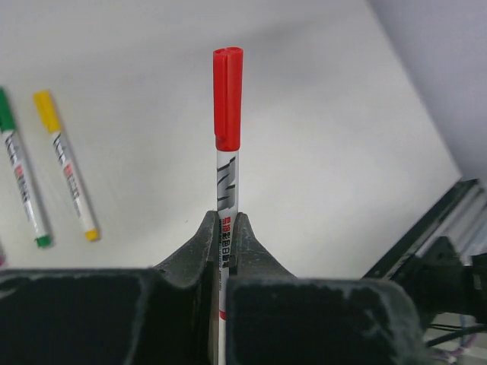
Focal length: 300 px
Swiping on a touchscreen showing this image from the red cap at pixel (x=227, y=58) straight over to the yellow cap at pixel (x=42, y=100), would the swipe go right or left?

left

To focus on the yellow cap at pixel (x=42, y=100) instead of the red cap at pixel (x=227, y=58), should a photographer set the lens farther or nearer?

farther

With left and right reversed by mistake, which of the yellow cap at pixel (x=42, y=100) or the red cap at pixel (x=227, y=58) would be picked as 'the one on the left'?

the red cap

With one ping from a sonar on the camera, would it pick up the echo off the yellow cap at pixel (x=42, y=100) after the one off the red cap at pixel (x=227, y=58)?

yes

